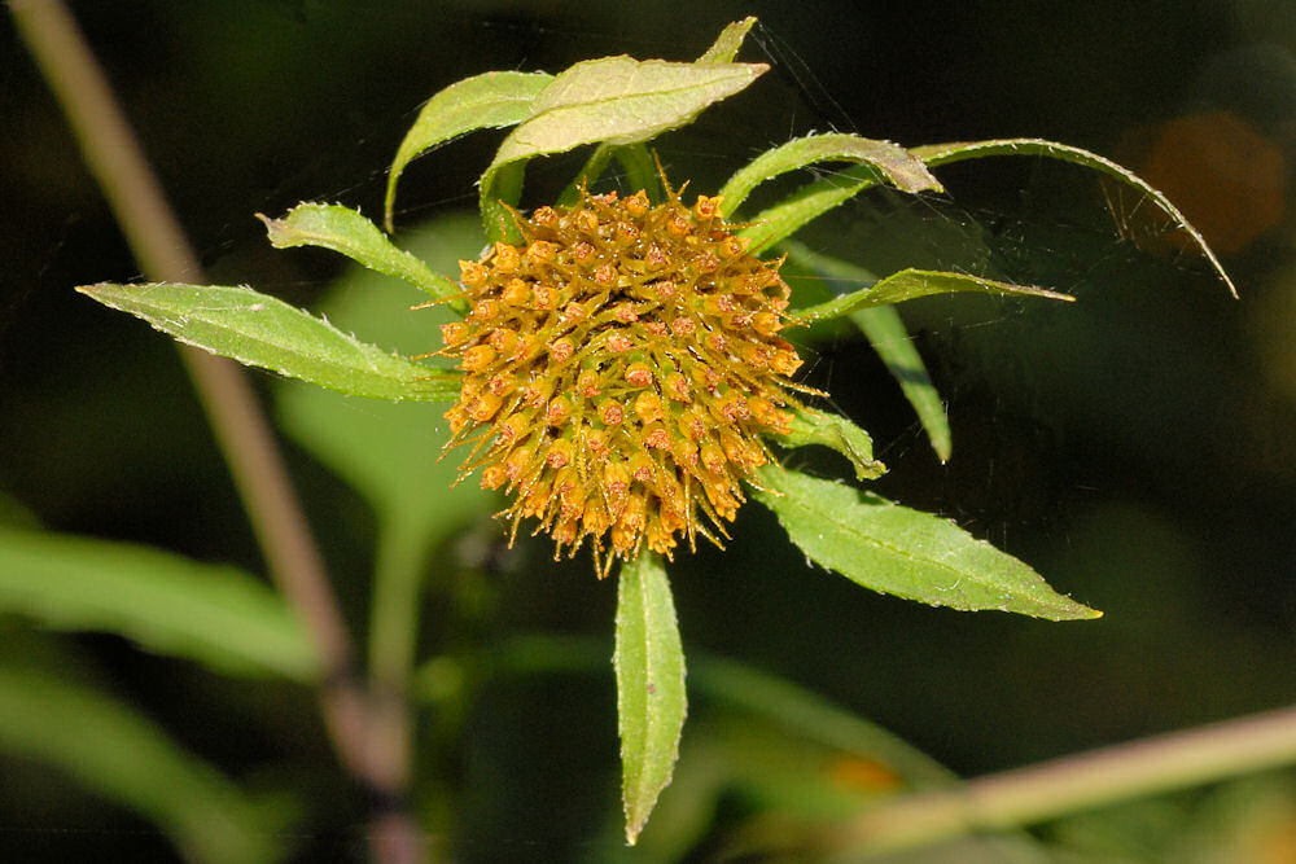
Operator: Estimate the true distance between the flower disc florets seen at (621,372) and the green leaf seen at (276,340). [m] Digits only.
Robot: 0.013
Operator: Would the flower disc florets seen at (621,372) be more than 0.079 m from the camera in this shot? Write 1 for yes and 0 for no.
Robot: 0
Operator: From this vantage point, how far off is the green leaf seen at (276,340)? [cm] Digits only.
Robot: 5.4
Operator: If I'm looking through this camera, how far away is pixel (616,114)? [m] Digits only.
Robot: 0.046
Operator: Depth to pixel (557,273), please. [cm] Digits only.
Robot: 5.4
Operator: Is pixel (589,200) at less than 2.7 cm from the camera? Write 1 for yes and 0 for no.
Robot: 0
